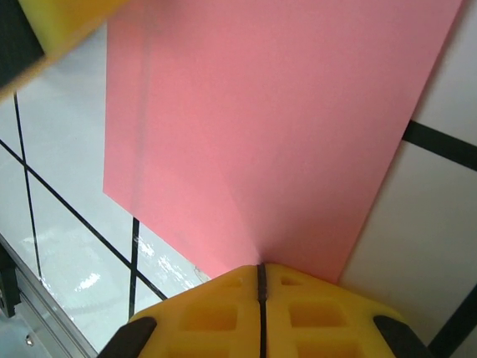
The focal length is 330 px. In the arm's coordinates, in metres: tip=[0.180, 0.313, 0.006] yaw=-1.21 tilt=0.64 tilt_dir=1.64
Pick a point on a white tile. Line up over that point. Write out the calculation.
White tile: pixel (444, 219)
Where the gripper would land: (266, 280)
Gap right in the image ≈ 0.040 m
Gap up in the image ≈ 0.031 m
Image right, in the arm's axes = (cos(yaw), sin(yaw)) = (cos(-1.21), sin(-1.21)) = (0.353, -0.936)
Image up, in the arm's axes = (-sin(yaw), cos(yaw)) = (0.936, 0.353)
Move = gap right · image right + gap up · image up = 0.040 · (0.353, -0.936) + 0.031 · (0.936, 0.353) = (0.043, -0.026) m
Goal = tip + move = (0.180, 0.313) + (0.043, -0.026) = (0.223, 0.287) m
Distance to move = √(0.043² + (-0.026)²) = 0.050 m
Already lined up (within 0.02 m)? 0.050 ≥ 0.02, so no
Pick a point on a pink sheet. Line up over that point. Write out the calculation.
Pink sheet: pixel (267, 77)
Where the gripper would land: (266, 280)
Gap right in the image ≈ 0.002 m
Gap up in the image ≈ 0.056 m
Image right, in the arm's axes = (cos(yaw), sin(yaw)) = (cos(-1.21), sin(-1.21)) = (0.353, -0.936)
Image up, in the arm's axes = (-sin(yaw), cos(yaw)) = (0.936, 0.353)
Move = gap right · image right + gap up · image up = 0.002 · (0.353, -0.936) + 0.056 · (0.936, 0.353) = (0.053, 0.018) m
Goal = tip + move = (0.180, 0.313) + (0.053, 0.018) = (0.233, 0.331) m
Distance to move = √(0.053² + 0.018²) = 0.056 m
Already lined up (within 0.02 m)? 0.056 ≥ 0.02, so no
